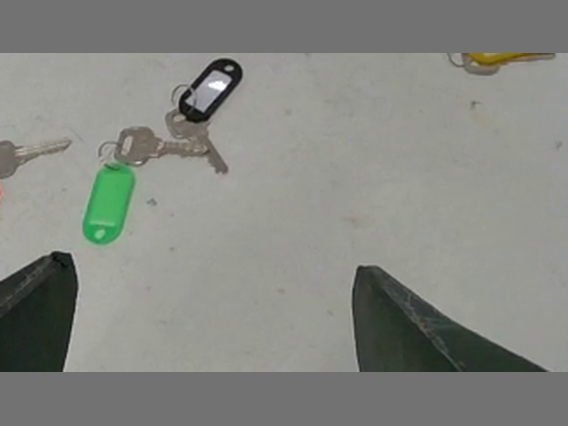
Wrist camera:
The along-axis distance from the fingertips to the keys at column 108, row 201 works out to 15.7 centimetres.
